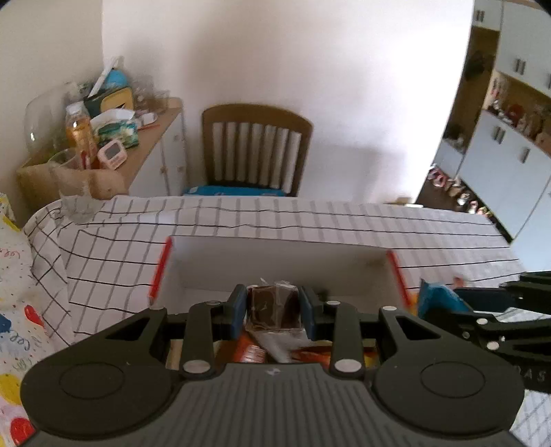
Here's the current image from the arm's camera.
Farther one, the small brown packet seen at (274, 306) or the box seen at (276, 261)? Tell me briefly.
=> The box is deeper.
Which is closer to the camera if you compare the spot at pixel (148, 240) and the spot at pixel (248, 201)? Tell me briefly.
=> The spot at pixel (148, 240) is nearer the lens.
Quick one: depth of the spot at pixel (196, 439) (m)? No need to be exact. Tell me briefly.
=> Looks like 0.04 meters.
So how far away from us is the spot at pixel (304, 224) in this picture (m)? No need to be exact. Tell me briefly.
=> Roughly 0.46 meters from the viewpoint.
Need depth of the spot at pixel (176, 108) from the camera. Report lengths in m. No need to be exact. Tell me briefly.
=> 0.86 meters or so.
